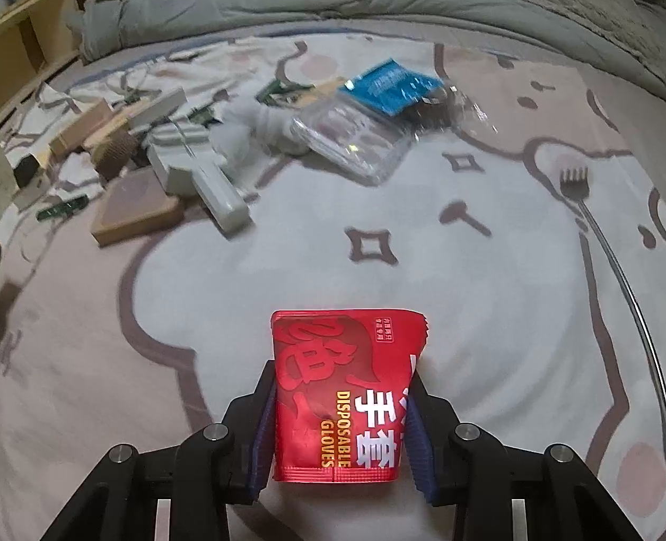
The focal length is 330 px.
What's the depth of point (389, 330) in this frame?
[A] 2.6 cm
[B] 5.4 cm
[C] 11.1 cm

C

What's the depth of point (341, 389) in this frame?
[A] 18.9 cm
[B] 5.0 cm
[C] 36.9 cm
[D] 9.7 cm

D

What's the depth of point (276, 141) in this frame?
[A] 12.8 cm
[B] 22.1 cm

B

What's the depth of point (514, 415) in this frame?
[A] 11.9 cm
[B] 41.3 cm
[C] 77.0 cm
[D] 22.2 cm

A

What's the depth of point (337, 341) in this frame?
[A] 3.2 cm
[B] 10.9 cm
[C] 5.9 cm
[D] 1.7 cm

B

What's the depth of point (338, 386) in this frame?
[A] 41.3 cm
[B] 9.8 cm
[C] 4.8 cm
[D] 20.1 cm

B

